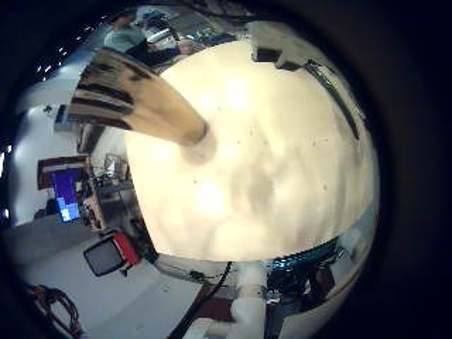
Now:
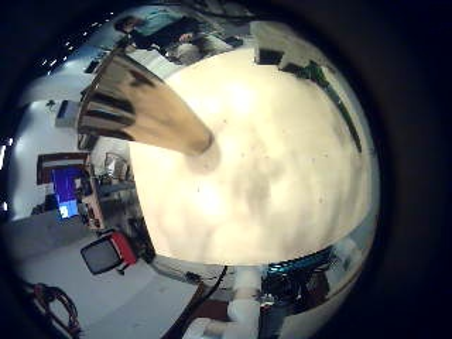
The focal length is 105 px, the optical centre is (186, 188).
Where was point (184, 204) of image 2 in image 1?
[182, 198]
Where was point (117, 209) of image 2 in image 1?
[119, 210]
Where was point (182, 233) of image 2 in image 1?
[182, 229]
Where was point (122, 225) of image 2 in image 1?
[124, 226]
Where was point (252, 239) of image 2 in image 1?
[254, 232]
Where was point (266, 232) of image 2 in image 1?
[269, 224]
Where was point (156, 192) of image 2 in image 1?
[153, 188]
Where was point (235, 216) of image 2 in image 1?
[235, 209]
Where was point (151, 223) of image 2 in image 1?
[150, 221]
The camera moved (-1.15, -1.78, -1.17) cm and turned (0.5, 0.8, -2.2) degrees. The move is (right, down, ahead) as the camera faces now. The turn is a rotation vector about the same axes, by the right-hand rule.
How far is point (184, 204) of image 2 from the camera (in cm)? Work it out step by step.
Match in image 1: (182, 198)
Lens distortion: small
Without the rotation = (182, 198) rotated by (-0.5, -0.8, 2.2) degrees = (180, 199)
Disparity in y = 199 - 204 = -5 px, too small to triangulate
Depth ~ 35.0 cm
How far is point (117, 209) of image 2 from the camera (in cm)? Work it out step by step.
Match in image 1: (119, 210)
Lens distortion: too large to triangulate
Depth ~ 184.7 cm
